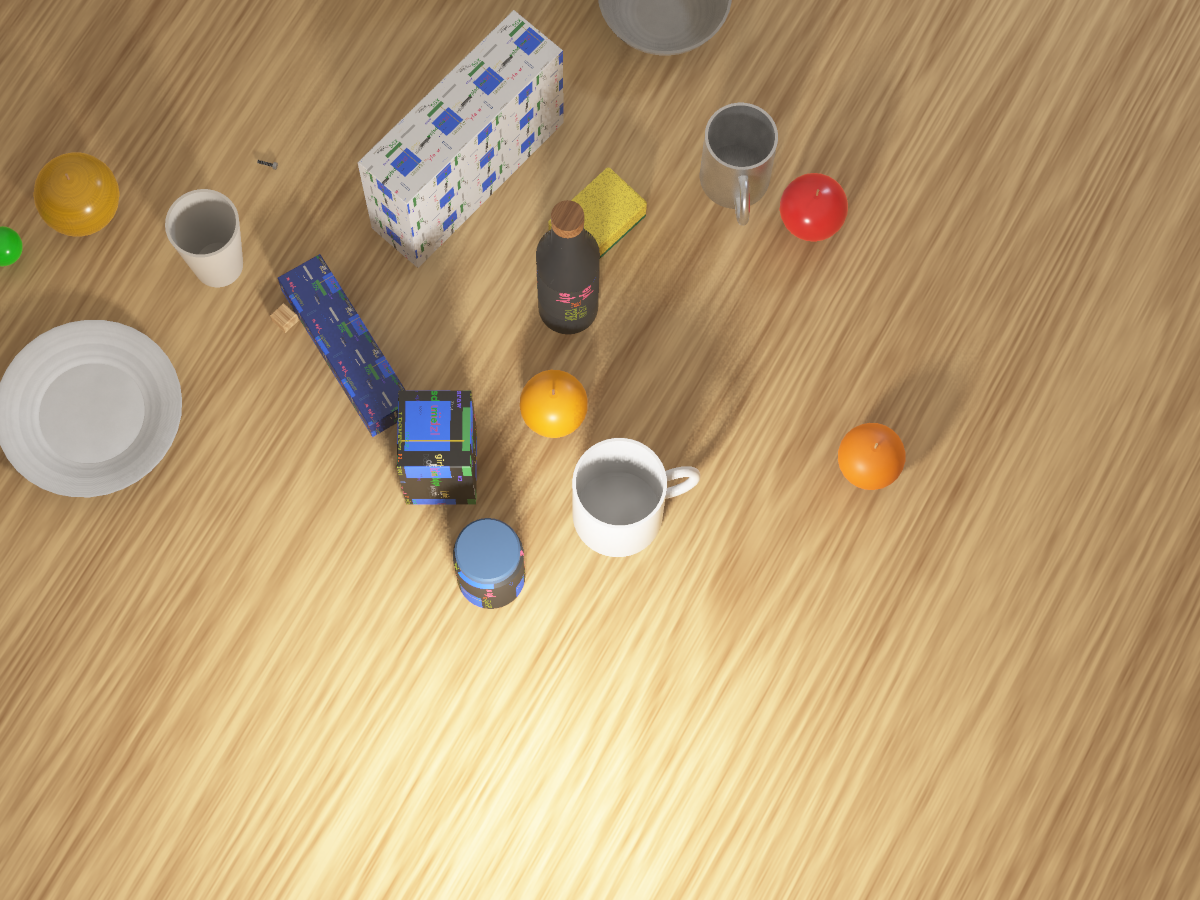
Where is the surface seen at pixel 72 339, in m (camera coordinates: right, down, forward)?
(-0.518, -0.108, 2.265)

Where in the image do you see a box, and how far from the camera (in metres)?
[464, 139], 2.171 metres

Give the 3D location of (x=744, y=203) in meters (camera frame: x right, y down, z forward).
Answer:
(0.141, -0.240, 2.247)

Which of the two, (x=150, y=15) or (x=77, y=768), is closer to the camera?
(x=77, y=768)

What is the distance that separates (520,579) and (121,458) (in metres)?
0.413

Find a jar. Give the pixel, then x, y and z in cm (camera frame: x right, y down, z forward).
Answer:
(489,563), at (-10.1, 10.4, 210.9)

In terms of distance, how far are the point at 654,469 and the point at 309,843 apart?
47.3 centimetres

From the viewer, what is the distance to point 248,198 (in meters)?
2.327

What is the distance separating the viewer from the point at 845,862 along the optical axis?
7.016ft

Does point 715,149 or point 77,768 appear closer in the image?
point 77,768

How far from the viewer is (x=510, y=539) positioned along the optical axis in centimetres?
211.6

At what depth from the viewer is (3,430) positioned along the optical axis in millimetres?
2232

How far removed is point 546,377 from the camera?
221.5cm

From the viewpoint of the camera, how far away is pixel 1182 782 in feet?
7.099

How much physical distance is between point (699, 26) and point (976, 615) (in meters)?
0.671

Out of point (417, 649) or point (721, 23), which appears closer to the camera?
point (417, 649)

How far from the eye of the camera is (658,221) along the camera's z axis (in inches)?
91.51

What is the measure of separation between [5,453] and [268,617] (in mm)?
302

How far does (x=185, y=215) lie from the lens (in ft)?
7.339
